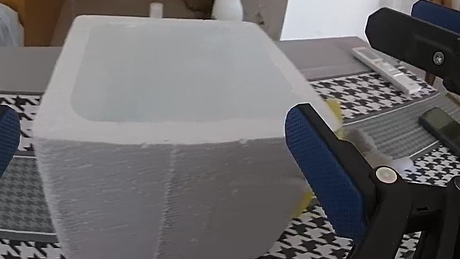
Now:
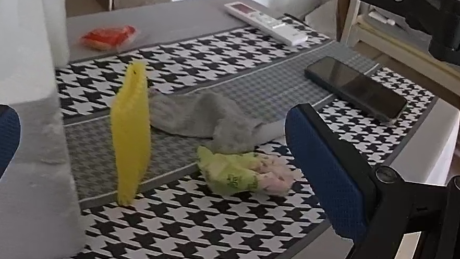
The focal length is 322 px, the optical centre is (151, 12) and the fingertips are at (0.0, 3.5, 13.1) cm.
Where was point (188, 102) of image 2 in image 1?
[338, 135]
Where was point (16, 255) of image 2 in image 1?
[206, 258]
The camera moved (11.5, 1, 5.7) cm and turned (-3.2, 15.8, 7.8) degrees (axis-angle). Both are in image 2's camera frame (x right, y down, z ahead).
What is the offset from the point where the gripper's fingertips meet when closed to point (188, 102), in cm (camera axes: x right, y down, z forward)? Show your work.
Match in image 1: (338, 135)
Lens distortion: too large to triangulate
Depth by eye ≈ 36.3 cm
Right of the camera ≈ 4.3 cm
Down from the camera ≈ 10.4 cm
From the fingertips = (right, down, depth) - fingertips = (4.3, 10.4, 36.3) - (0.0, 3.5, 13.1) = (4.3, 6.9, 23.2) cm
If I closed now, would that point be between the fingertips? no
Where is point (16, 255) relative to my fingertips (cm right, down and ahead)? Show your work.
Match in image 1: (206, 258)
Lens distortion: too large to triangulate
Depth by eye ≈ 16.5 cm
Right of the camera ≈ -9.6 cm
Down from the camera ≈ 17.3 cm
From the fingertips = (right, down, depth) - fingertips = (-9.6, 17.3, 16.5) - (0.0, 3.5, 13.1) = (-9.6, 13.8, 3.4) cm
If I closed now, would that point be between the fingertips? no
